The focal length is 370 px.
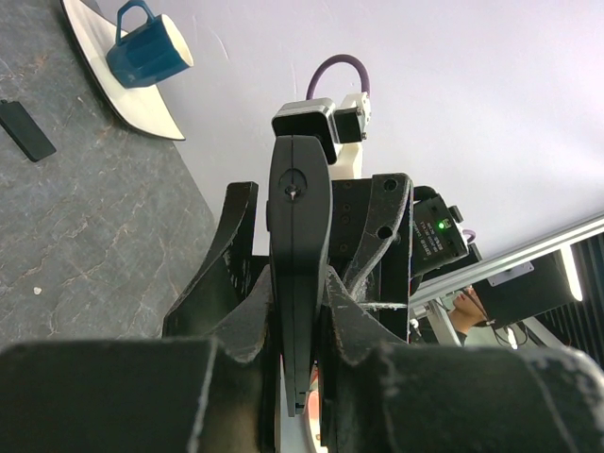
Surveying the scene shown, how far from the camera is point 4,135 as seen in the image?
0.34 metres

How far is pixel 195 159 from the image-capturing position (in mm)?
764

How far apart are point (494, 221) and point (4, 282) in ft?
2.77

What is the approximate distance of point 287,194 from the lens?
0.08 m

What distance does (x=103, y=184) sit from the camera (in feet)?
1.48

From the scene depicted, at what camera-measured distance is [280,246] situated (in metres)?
0.08

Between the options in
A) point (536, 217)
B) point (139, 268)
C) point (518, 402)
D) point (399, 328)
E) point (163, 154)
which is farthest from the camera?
point (536, 217)

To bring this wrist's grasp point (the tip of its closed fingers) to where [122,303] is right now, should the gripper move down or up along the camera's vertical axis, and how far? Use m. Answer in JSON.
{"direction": "down", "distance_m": 0.062}

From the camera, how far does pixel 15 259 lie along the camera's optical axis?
11.66 inches

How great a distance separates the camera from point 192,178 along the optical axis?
74.3 cm

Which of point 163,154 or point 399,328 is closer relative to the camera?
point 399,328

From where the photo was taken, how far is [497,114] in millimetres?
744

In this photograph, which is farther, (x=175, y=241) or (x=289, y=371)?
(x=175, y=241)

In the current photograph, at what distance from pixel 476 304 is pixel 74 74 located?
1038 millimetres

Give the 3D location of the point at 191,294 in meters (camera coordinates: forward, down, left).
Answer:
(0.187, 0.034, 0.059)

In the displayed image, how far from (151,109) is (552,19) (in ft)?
2.50

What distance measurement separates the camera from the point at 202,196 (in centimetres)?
74.9

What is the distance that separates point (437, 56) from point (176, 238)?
591 millimetres

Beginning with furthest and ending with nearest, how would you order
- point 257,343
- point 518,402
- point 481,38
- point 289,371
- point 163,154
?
point 481,38 → point 163,154 → point 289,371 → point 257,343 → point 518,402

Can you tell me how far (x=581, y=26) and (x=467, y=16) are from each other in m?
0.22

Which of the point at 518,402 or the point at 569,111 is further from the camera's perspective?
the point at 569,111

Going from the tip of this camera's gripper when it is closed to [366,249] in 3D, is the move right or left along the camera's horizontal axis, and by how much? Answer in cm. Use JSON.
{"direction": "right", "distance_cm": 3.3}

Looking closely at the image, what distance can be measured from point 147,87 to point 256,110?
21.1 centimetres

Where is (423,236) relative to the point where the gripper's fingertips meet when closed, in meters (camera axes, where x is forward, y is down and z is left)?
(0.137, -0.012, -0.092)

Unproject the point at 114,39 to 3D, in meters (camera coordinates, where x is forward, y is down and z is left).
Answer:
(0.623, -0.320, 0.329)

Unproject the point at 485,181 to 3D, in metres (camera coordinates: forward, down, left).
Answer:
(0.790, -0.098, -0.381)

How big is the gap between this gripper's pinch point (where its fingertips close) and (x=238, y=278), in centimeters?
9.4
